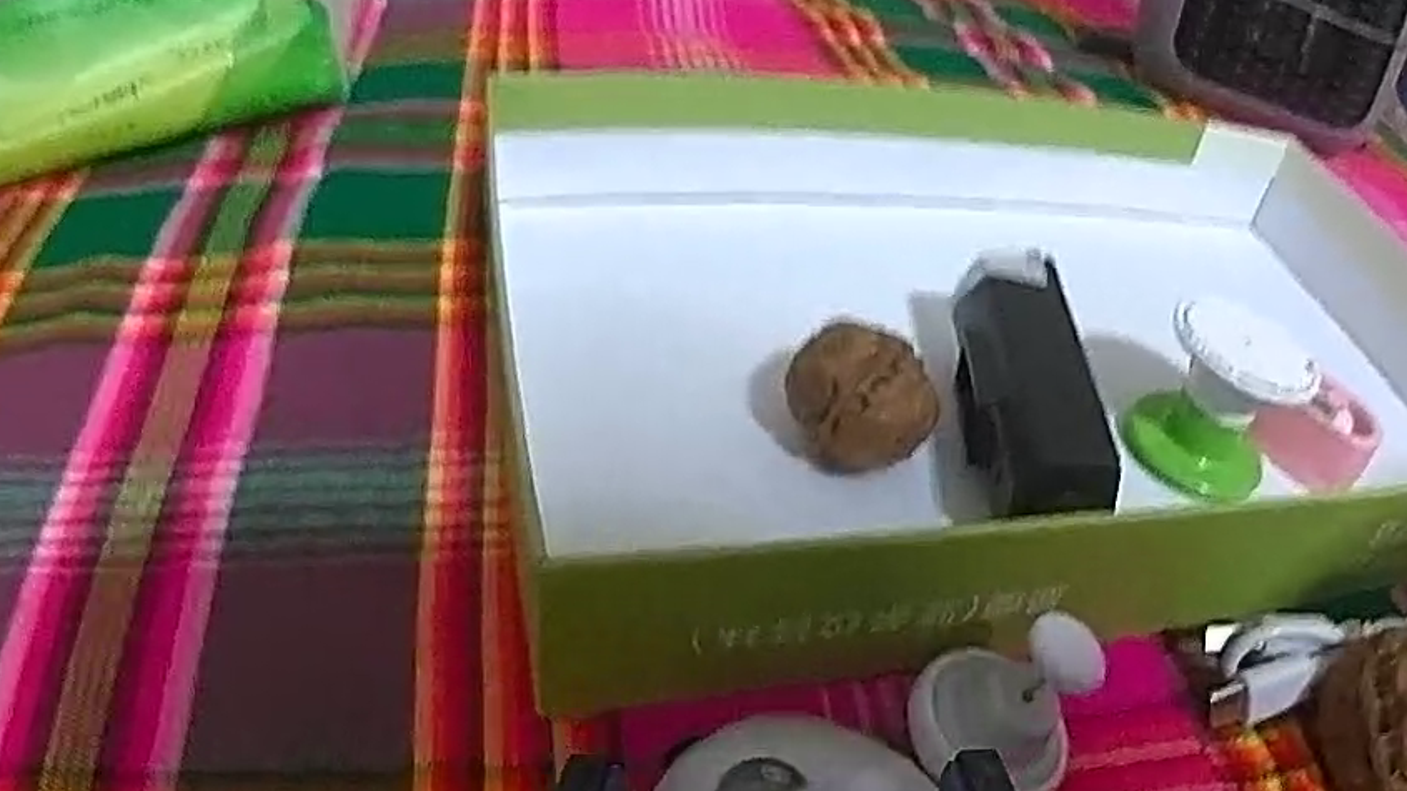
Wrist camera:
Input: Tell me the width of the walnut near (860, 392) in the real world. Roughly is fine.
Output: 25 mm
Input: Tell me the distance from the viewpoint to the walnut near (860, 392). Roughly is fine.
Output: 175 mm
